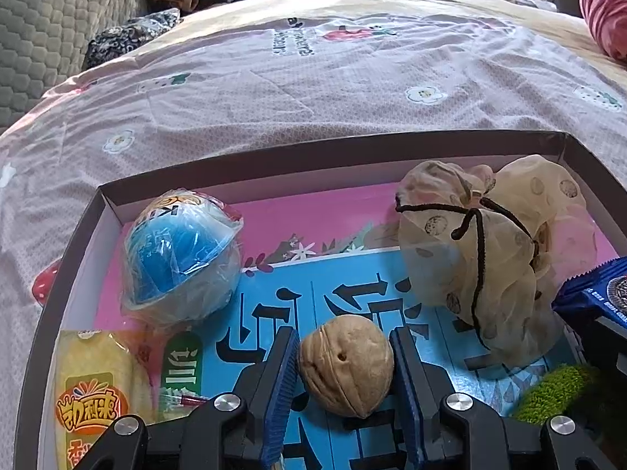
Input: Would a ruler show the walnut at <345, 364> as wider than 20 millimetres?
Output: yep
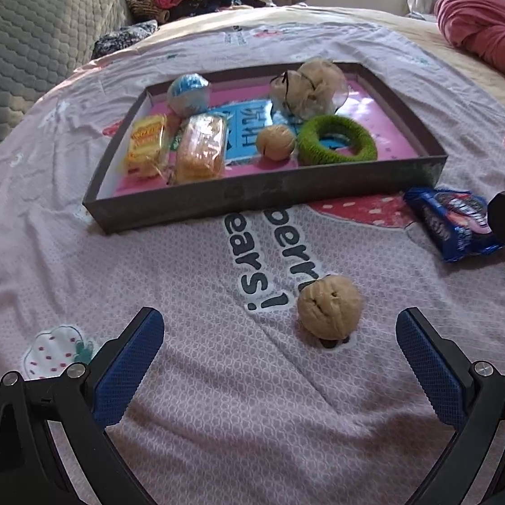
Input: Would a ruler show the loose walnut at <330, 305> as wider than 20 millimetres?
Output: yep
